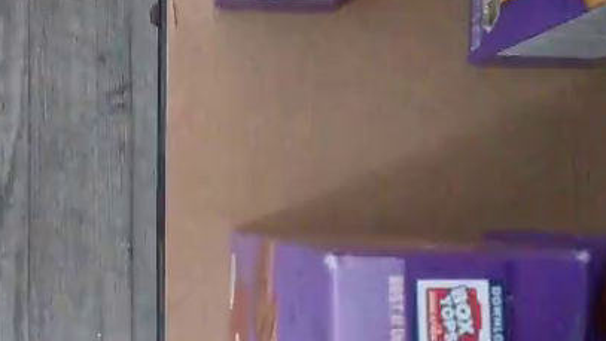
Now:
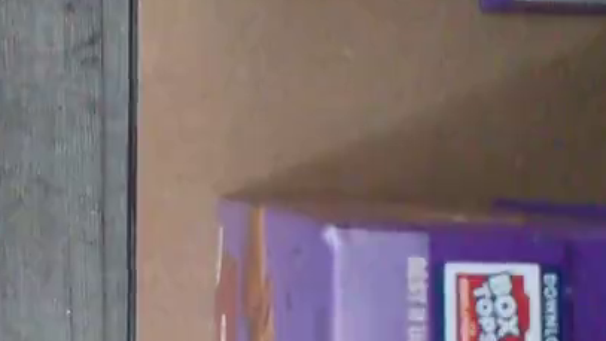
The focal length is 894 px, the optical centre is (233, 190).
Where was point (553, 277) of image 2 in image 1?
[498, 289]
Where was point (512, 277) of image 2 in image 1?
[468, 289]
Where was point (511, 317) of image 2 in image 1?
[467, 320]
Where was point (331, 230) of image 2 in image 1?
[329, 256]
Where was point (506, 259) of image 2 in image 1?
[463, 276]
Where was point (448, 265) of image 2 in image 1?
[420, 282]
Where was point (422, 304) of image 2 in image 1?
[400, 311]
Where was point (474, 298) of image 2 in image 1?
[439, 306]
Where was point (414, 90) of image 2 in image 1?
[411, 133]
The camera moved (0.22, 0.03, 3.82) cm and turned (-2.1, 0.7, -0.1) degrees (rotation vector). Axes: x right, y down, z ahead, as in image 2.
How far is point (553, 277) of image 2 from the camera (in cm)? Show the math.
In image 1: (498, 289)
Lens distortion: small
Without the rotation = (498, 289) rotated by (2.1, -0.7, 0.1) degrees = (485, 256)
Shift in x = 485 - 553 = -68 px
Pixels from centre = 485 - 233 = 252 px
Depth = (focal length * move right - pixels from centre * move ahead) / shift = (894 * 0.22 - 252 * 3.82) / (-68) = (196.68 - 962.64) / (-68) = -765.96 / (-68) = 11.3 cm
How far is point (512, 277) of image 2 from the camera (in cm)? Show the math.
In image 1: (468, 289)
Lens distortion: small
Without the rotation = (468, 289) rotated by (2.1, -0.7, 0.1) degrees = (455, 256)
Shift in x = 455 - 512 = -57 px
Pixels from centre = 455 - 233 = 222 px
Depth = (focal length * move right - pixels from centre * move ahead) / shift = (894 * 0.22 - 222 * 3.82) / (-57) = (196.68 - 848.04) / (-57) = -651.36 / (-57) = 11.4 cm
